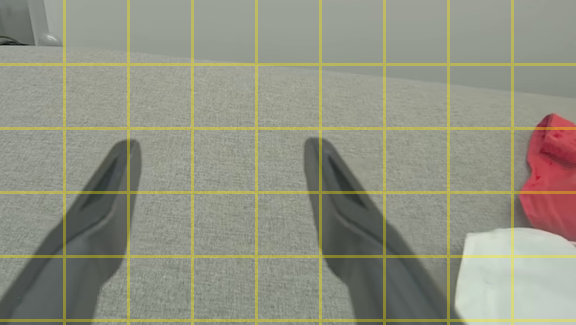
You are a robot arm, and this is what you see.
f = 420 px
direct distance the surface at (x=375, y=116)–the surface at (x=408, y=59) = 35.3 centimetres
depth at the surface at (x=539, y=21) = 65.1 centimetres
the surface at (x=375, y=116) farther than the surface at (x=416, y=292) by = 30.3 centimetres
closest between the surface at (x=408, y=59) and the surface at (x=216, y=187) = the surface at (x=216, y=187)
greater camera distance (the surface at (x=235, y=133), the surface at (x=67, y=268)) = the surface at (x=235, y=133)
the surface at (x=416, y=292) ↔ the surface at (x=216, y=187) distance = 21.0 centimetres
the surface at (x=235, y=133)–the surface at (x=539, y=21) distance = 54.9 centimetres
